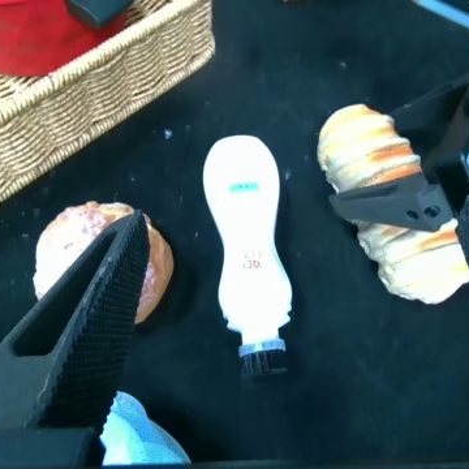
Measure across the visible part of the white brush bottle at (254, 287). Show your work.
Actual size ~ 14.7 cm
Edge pixels: (235, 136), (265, 372)
Apparent size = sqrt((265 - 235)**2 + (372 - 136)**2) = 238 px
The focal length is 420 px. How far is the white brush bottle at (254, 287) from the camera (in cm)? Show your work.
Distance from the camera = focal length * actual size / apparent size = 420 * 14.7 / 238 = 25.9 cm
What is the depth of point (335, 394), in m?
0.252
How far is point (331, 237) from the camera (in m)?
0.290
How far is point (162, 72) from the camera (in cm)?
30.3
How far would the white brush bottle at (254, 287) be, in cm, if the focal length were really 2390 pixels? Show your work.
Distance from the camera = focal length * actual size / apparent size = 2390 * 14.7 / 238 = 147.6 cm
